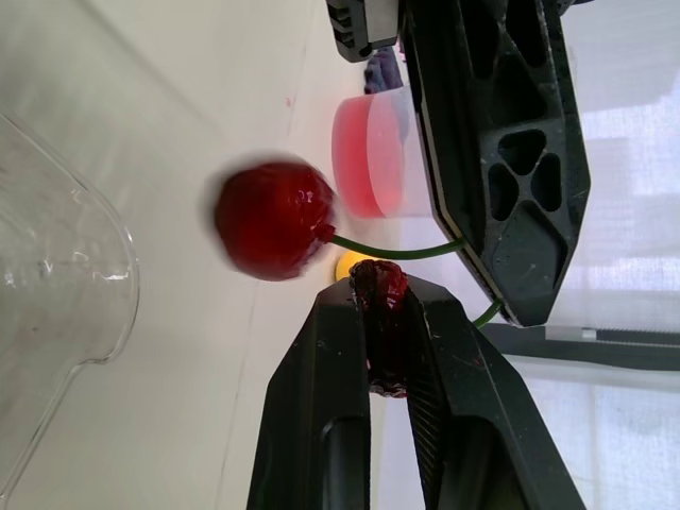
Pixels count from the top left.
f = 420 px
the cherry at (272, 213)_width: 1.1 in
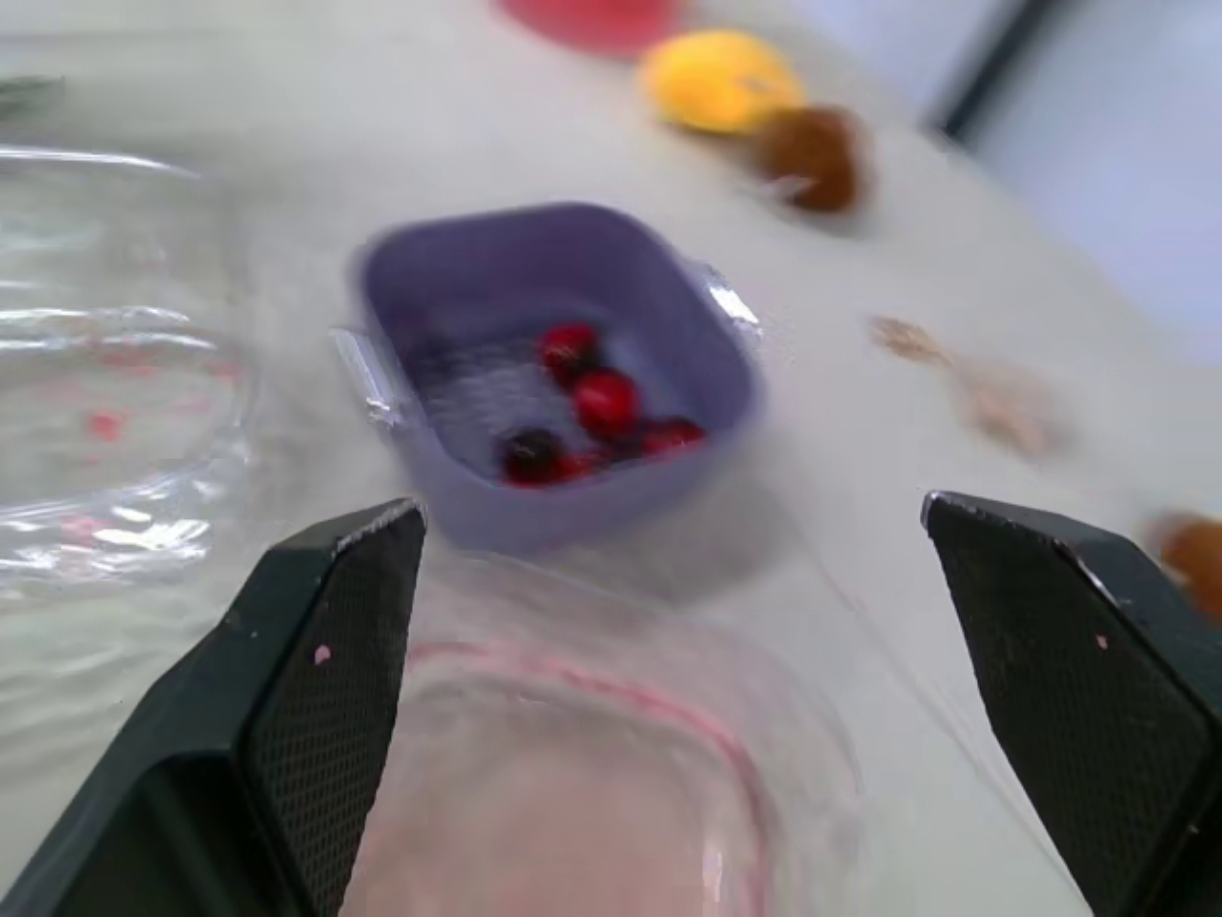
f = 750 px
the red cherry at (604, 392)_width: 1.1 in
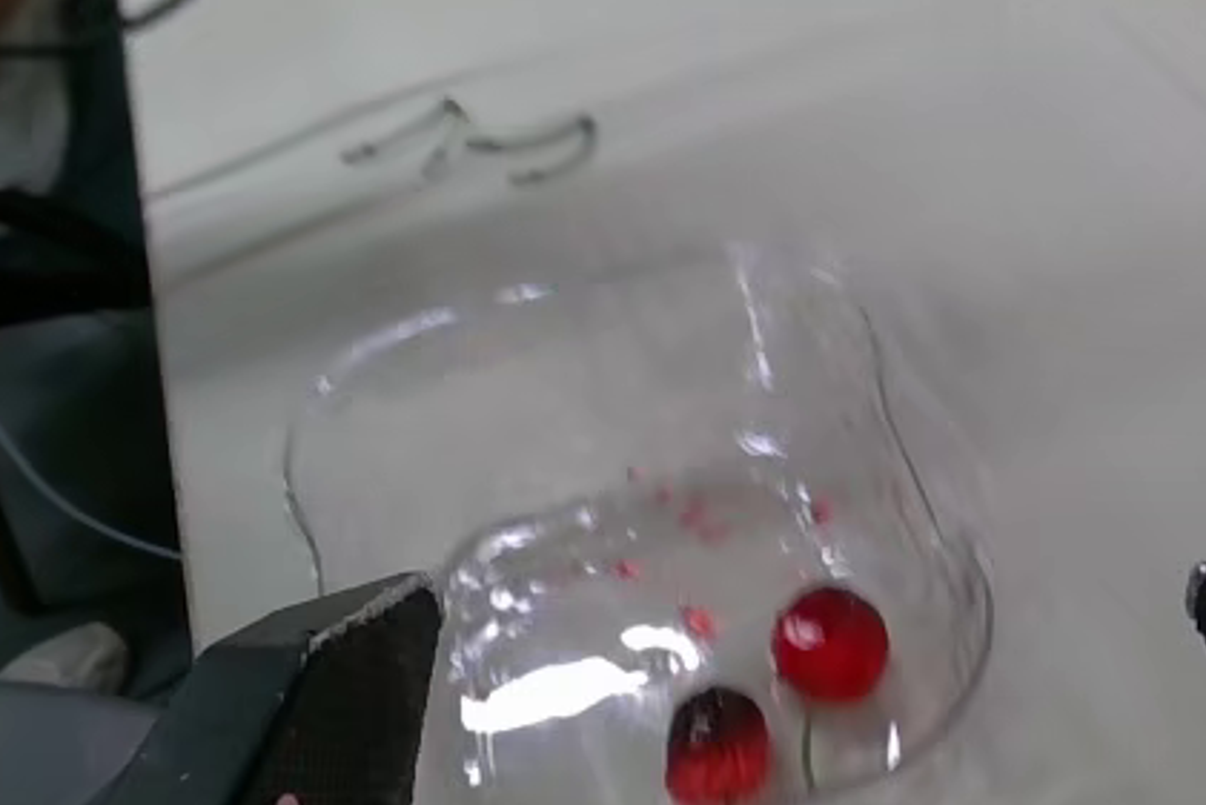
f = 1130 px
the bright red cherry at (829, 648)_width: 1.2 in
